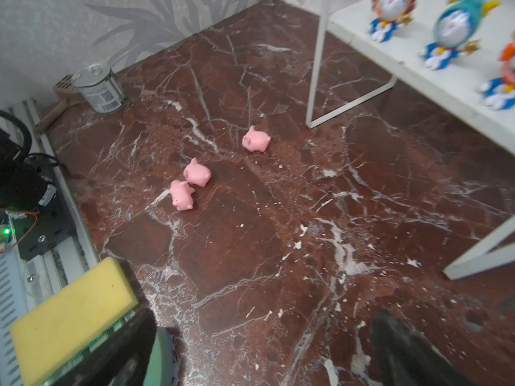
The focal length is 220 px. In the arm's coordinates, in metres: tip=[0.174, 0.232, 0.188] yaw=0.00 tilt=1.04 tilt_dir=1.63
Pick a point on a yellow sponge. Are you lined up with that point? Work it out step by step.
Yellow sponge: pixel (54, 331)
Spot straight below the gripper: (273, 333)
Offset right in the picture ≈ -0.242 m
Offset up in the picture ≈ 0.003 m
Picture right, in the arm's axes = (cos(yaw), sin(yaw)) = (cos(0.00), sin(0.00)) = (1.000, 0.000)
Picture up, in the arm's axes = (-sin(yaw), cos(yaw)) = (0.000, 1.000)
Move = offset right × picture right + offset up × picture up = -0.242 × (1.000, 0.000) + 0.003 × (0.000, 1.000) = (-0.242, 0.003) m
Target = tip + move = (0.174, 0.232) + (-0.242, 0.003) = (-0.068, 0.235) m
Distance to move = √((-0.242)² + 0.003²) = 0.242 m
Lined up (within 0.02 m)? 0.242 ≥ 0.02, so no
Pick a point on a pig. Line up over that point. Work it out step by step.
Pig: pixel (198, 174)
Spot straight below the gripper: (273, 333)
Offset right in the picture ≈ -0.108 m
Offset up in the picture ≈ 0.199 m
Picture right, in the arm's axes = (cos(yaw), sin(yaw)) = (cos(0.00), sin(0.00)) = (1.000, 0.000)
Picture up, in the arm's axes = (-sin(yaw), cos(yaw)) = (0.000, 1.000)
Move = offset right × picture right + offset up × picture up = -0.108 × (1.000, 0.000) + 0.199 × (0.000, 1.000) = (-0.108, 0.199) m
Target = tip + move = (0.174, 0.232) + (-0.108, 0.199) = (0.066, 0.431) m
Distance to move = √((-0.108)² + 0.199²) = 0.226 m
Lined up before the move (within 0.02 m)? 0.226 ≥ 0.02, so no
